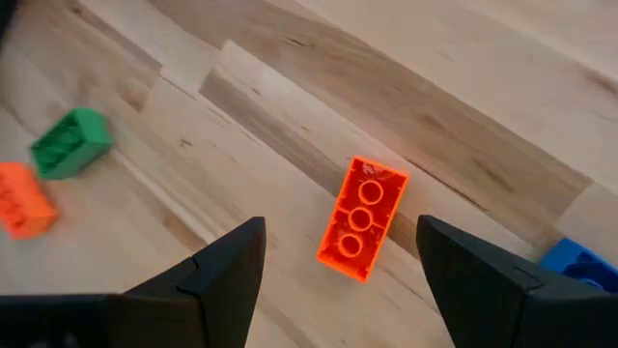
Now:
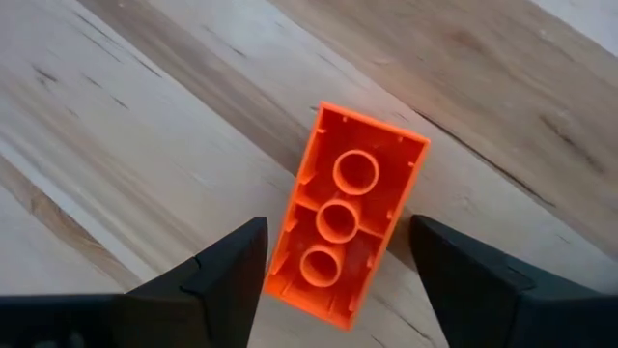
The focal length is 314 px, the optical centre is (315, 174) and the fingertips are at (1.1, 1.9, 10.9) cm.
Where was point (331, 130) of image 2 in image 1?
[358, 169]
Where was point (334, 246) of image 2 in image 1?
[358, 233]
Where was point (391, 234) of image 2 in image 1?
[388, 226]
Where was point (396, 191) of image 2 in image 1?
[391, 203]
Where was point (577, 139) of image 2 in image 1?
[494, 171]
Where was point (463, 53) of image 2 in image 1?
[430, 128]
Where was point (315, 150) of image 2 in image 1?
[349, 180]
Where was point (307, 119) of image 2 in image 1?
[343, 164]
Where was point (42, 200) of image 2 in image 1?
[173, 219]
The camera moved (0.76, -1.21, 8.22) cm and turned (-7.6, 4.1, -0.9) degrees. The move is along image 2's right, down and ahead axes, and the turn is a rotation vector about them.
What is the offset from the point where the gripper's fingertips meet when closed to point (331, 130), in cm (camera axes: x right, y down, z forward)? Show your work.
In image 1: (358, 169)
Lens distortion: small
Without the rotation = (358, 169) rotated by (7.6, -4.1, 0.9) degrees = (336, 128)
Parallax in x = 336 - 331 = 5 px, too small to triangulate
Depth: about 9.1 cm
Right of the camera = (x - centre x) * depth / focal length = (331 - 315) * 9.1 / 314 = 0.5 cm
Down from the camera = (y - centre y) * depth / focal length = (130 - 174) * 9.1 / 314 = -1.3 cm
Offset = (right, down, depth) - fingertips = (0.5, -1.3, 9.1) - (1.1, 1.9, 10.9) = (-0.6, -3.2, -1.8) cm
Is that point where the fingertips would close? no
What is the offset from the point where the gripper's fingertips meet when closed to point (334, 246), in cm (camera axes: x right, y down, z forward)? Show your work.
In image 1: (358, 233)
Lens distortion: small
Without the rotation = (358, 233) rotated by (7.6, -4.1, 0.9) degrees = (334, 191)
Parallax in y = 191 - 246 = -55 px
Pixels from centre = 191 - 174 = 17 px
Depth = (focal length * move down - pixels from centre * move ahead) / parallax = (314 * (-1.21) - 17 * 8.22) / (-55) = (-379.94 - 139.74) / (-55) = -519.68 / (-55) = 9.4 cm
Right of the camera = (x - centre x) * depth / focal length = (334 - 315) * 9.4 / 314 = 0.6 cm
Down from the camera = (y - centre y) * depth / focal length = (246 - 174) * 9.4 / 314 = 2.2 cm
Offset = (right, down, depth) - fingertips = (0.6, 2.2, 9.4) - (1.1, 1.9, 10.9) = (-0.5, 0.3, -1.5) cm
Is that point where the fingertips would close? yes
